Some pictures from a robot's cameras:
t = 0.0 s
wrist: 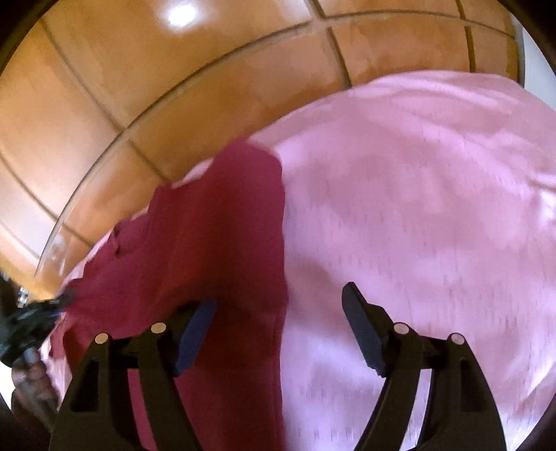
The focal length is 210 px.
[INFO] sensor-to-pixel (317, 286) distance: 15.8 cm
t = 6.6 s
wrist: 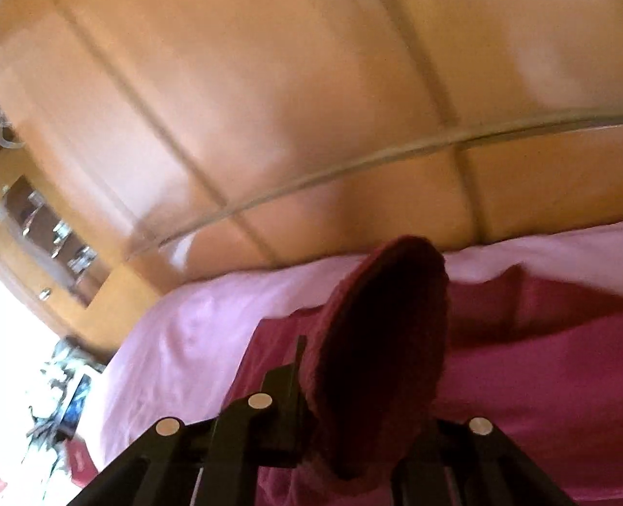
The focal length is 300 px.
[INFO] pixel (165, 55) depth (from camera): 31.6 cm
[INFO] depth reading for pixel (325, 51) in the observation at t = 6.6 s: 26.4 cm
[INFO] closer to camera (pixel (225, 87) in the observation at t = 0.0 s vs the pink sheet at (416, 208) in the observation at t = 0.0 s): the pink sheet at (416, 208) in the observation at t = 0.0 s
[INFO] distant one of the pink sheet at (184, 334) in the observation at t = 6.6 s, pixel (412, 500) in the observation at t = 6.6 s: the pink sheet at (184, 334) in the observation at t = 6.6 s
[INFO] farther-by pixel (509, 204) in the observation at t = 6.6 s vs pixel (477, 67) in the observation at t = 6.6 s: 9.9 cm
